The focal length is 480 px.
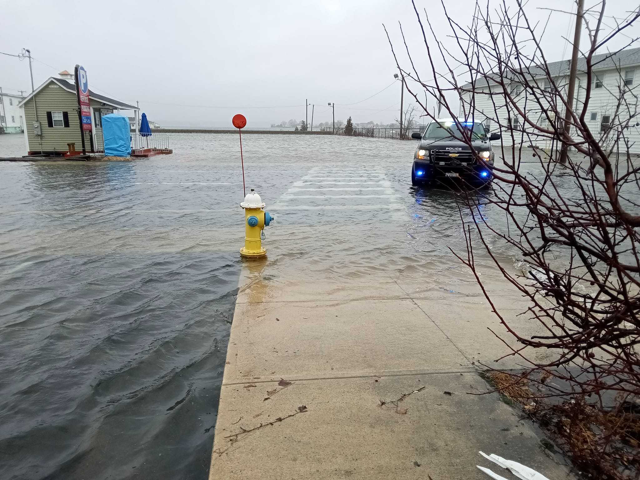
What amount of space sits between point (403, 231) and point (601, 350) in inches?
189

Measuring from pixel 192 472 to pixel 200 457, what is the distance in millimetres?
121

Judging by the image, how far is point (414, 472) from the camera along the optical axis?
2.39 metres

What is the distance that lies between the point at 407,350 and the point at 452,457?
1221 millimetres

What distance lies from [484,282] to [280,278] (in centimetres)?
236

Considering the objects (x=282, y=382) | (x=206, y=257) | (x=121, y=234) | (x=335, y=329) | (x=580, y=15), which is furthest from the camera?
(x=121, y=234)

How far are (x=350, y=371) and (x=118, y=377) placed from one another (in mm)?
1727

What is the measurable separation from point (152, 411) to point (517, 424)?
7.39ft

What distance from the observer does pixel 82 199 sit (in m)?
11.6

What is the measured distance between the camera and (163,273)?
19.6 feet

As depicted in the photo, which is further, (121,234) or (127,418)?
(121,234)

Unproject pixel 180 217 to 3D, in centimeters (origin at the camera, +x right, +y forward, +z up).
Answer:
(-281, 959, 45)

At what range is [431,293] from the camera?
5102 mm

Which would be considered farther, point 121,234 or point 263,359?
point 121,234

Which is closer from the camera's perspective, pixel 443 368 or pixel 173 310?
pixel 443 368

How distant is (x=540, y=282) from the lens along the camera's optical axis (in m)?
2.29

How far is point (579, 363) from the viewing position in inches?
134

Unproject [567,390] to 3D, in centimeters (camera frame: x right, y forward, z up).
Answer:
(160, 309, -97)

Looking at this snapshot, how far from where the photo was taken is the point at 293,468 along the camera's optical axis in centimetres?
243

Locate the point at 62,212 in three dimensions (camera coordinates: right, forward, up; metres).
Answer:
(-5.28, 9.80, 0.55)

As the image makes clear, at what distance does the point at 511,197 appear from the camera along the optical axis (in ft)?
7.22

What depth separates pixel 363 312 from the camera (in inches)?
178

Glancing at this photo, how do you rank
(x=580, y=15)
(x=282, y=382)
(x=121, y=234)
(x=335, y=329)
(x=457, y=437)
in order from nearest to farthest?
1. (x=580, y=15)
2. (x=457, y=437)
3. (x=282, y=382)
4. (x=335, y=329)
5. (x=121, y=234)
